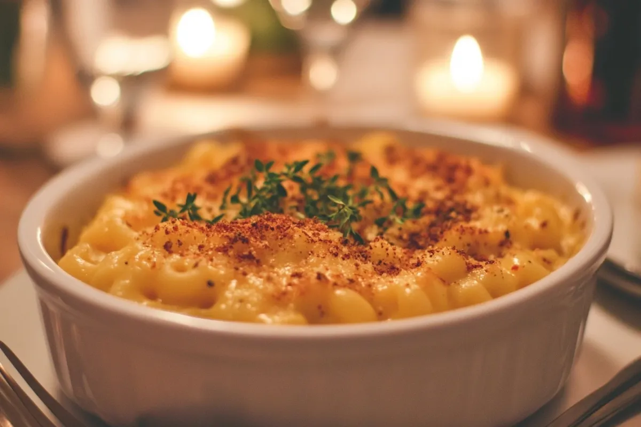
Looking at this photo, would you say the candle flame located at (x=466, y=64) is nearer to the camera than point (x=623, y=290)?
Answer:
No
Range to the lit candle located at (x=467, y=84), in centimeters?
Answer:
56.4 centimeters
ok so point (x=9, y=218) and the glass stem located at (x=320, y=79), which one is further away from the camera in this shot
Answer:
The glass stem located at (x=320, y=79)
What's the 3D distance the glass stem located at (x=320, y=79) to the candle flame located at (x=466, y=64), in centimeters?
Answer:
7.7 centimeters
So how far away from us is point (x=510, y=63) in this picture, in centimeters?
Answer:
56.4 centimeters
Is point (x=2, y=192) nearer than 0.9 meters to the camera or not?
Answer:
Yes
